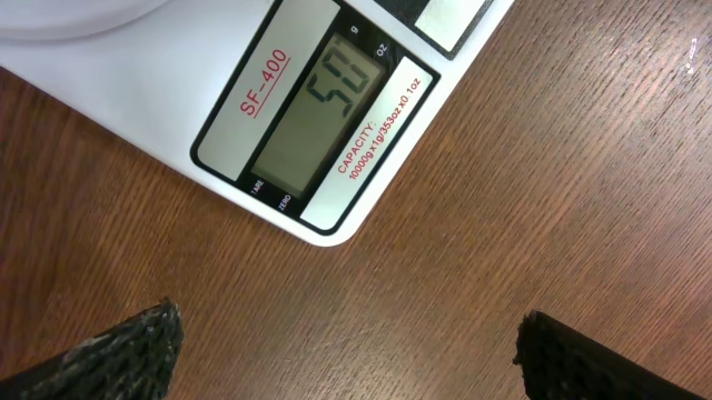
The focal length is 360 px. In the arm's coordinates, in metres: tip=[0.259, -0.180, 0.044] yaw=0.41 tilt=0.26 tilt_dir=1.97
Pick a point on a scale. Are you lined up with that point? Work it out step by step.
Scale: pixel (278, 95)
Going straight down, the gripper lands at: (354, 256)
Gap right in the picture ~ -0.024 m
Gap up in the picture ~ 0.062 m
Picture right, in the arm's axes = (cos(yaw), sin(yaw)) = (cos(0.41), sin(0.41)) = (0.917, 0.399)
Picture up, in the arm's axes = (-sin(yaw), cos(yaw)) = (-0.399, 0.917)
Move = gap right * picture right + gap up * picture up = -0.024 * (0.917, 0.399) + 0.062 * (-0.399, 0.917) = (-0.047, 0.047) m
Goal = tip + move = (0.259, -0.180) + (-0.047, 0.047) = (0.212, -0.133) m
Length of the move = sqrt((-0.047)**2 + 0.047**2) = 0.066 m
Lined up (within 0.02 m)? 0.066 >= 0.02, so no
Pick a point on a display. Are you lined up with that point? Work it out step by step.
Display: pixel (345, 76)
Going straight down, the gripper lands at: (354, 256)
Gap right in the picture ~ -0.003 m
Gap up in the picture ~ 0.068 m
Picture right, in the arm's axes = (cos(yaw), sin(yaw)) = (cos(0.41), sin(0.41)) = (0.917, 0.399)
Picture up, in the arm's axes = (-sin(yaw), cos(yaw)) = (-0.399, 0.917)
Move = gap right * picture right + gap up * picture up = -0.003 * (0.917, 0.399) + 0.068 * (-0.399, 0.917) = (-0.030, 0.061) m
Goal = tip + move = (0.259, -0.180) + (-0.030, 0.061) = (0.229, -0.119) m
Length of the move = sqrt((-0.030)**2 + 0.061**2) = 0.068 m
Lined up (within 0.02 m)? 0.068 >= 0.02, so no
